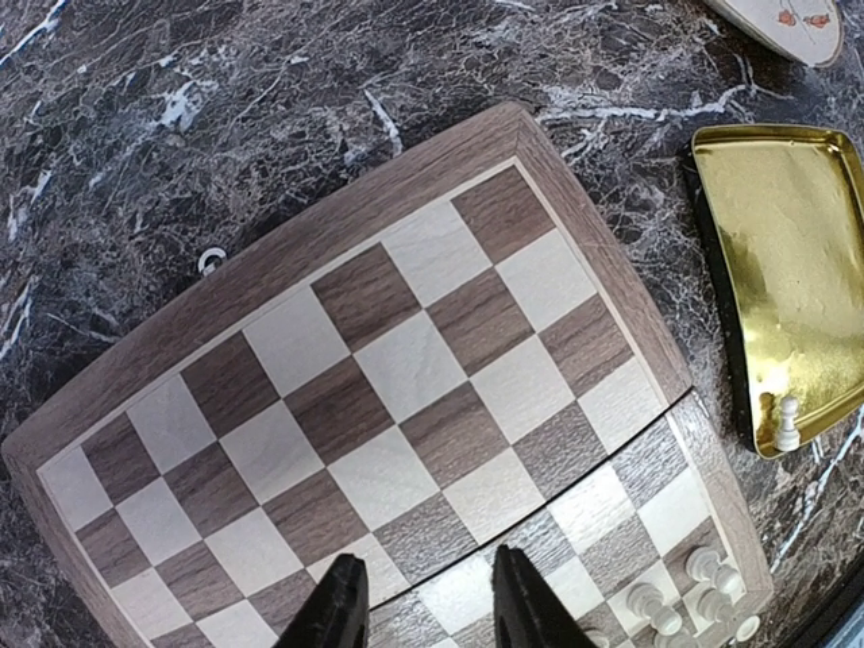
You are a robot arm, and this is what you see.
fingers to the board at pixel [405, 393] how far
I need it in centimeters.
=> about 8 centimetres
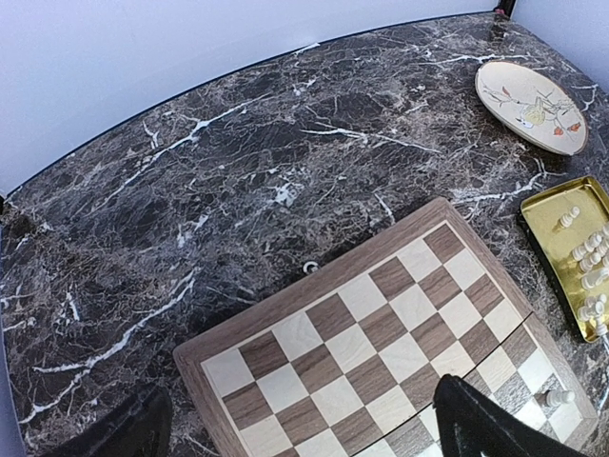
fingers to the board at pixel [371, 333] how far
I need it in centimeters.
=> about 16 centimetres
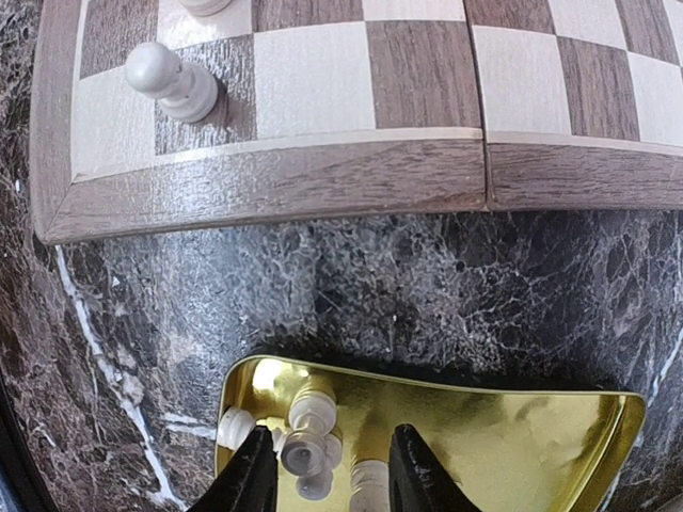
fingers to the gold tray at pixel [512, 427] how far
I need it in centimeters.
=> about 8 centimetres
